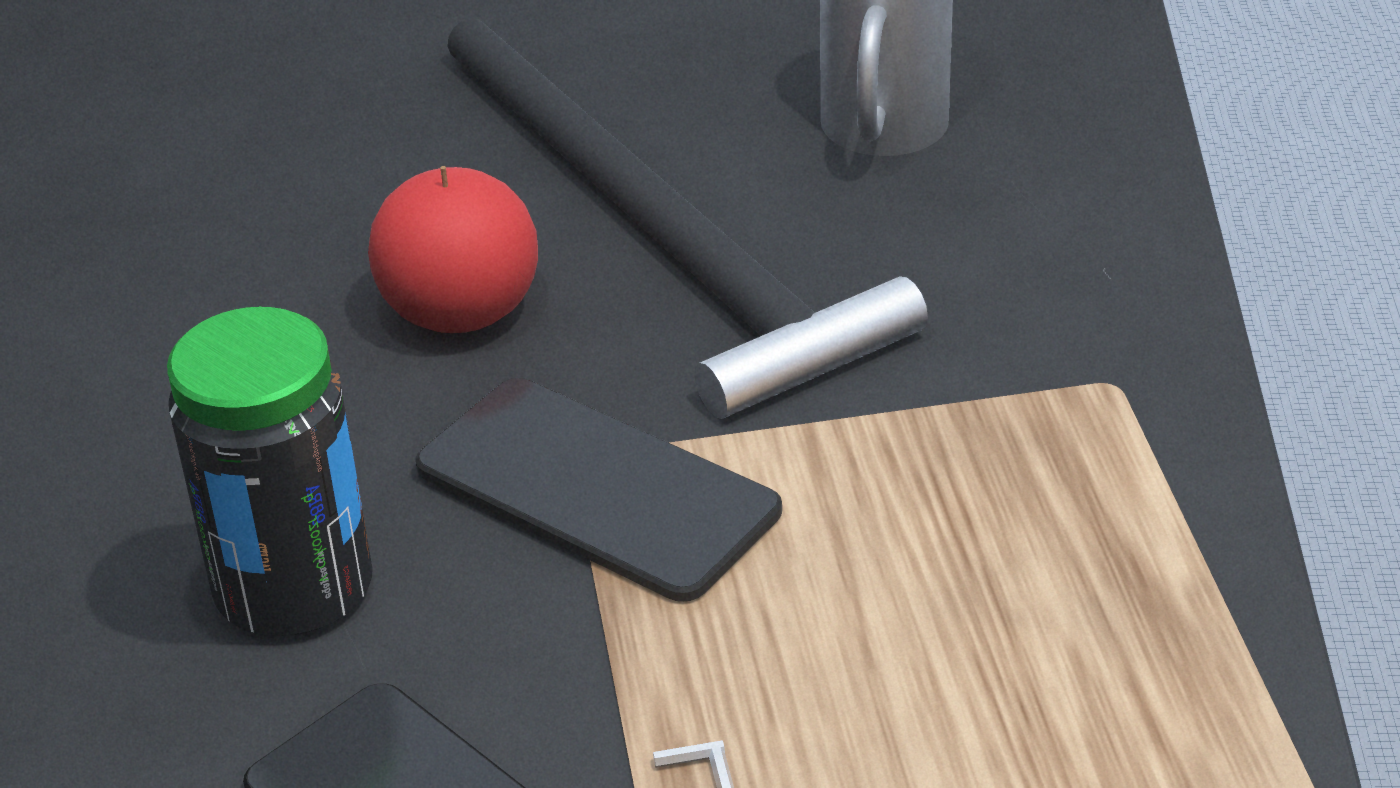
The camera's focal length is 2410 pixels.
What's the camera's distance to pixel (809, 7)?
Options: 135.0 centimetres | 291.1 centimetres
-> 135.0 centimetres
What's the camera's distance to pixel (472, 294)?
Options: 109.3 centimetres | 72.2 centimetres | 165.6 centimetres | 250.8 centimetres
-> 109.3 centimetres
please estimate depth for the jar at (269, 470)
Options: 22.6 centimetres | 45.6 centimetres | 92.0 centimetres | 185.5 centimetres
-> 92.0 centimetres
The mug at (885, 73) or the phone at (601, 488): which one is farther away from the camera?
Options: the mug | the phone
-> the mug
I'd like to know which is nearer the camera: pixel (345, 354) or pixel (211, 446).
Options: pixel (211, 446) | pixel (345, 354)
-> pixel (211, 446)
Please identify which of pixel (389, 258) and pixel (435, 760) is nearest the camera.
Options: pixel (389, 258) | pixel (435, 760)
-> pixel (435, 760)
Work out how far pixel (354, 394) is from the camera's viewpoint.
Options: 175.1 centimetres | 110.2 centimetres
-> 110.2 centimetres
